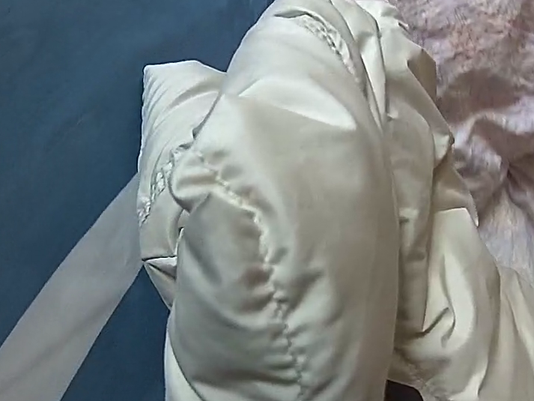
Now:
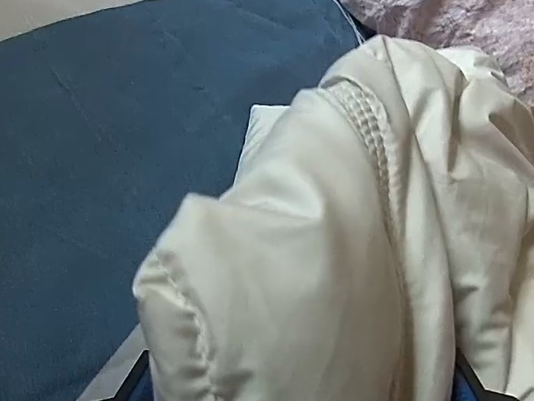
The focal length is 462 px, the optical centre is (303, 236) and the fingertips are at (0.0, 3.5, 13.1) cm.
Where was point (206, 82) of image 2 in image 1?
[62, 80]
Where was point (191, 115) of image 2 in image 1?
[40, 123]
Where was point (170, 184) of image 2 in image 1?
[9, 218]
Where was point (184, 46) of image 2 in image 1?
[41, 40]
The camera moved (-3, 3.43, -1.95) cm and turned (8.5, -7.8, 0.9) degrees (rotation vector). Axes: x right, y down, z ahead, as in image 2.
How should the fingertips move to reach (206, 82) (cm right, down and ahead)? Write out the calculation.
Same point in image 1: (62, 80)
Lens distortion: too large to triangulate
Depth by eye ~ 20.2 cm
Right of the camera ~ -4.5 cm
Down from the camera ~ -7.1 cm
From the fingertips = (right, down, depth) - fingertips = (-4.5, -7.1, 20.2) - (0.0, 3.5, 13.1) = (-4.5, -10.6, 7.1) cm
Between the fingers? no
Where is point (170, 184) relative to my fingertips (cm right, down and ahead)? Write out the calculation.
Same point in image 1: (9, 218)
Lens distortion: significant, but it mostly cancels in the depth
Corrected for the turn = (9, 218) rotated by (-8.5, 7.8, -0.9) degrees = (90, 290)
Shift in y = 290 - 184 = 106 px
Pixels from centre = 290 - 236 = 54 px
Depth = (focal length * move down - pixels from centre * move ahead) / shift = (462 * 3.43 - 54 * (-1.95)) / 106 = (1584.66 - (-105.3)) / 106 = 1689.96 / 106 = 15.9 cm
Right of the camera ~ -4.7 cm
Down from the camera ~ -1.8 cm
From the fingertips = (right, down, depth) - fingertips = (-4.7, -1.8, 15.9) - (0.0, 3.5, 13.1) = (-4.7, -5.3, 2.8) cm
Between the fingers? no
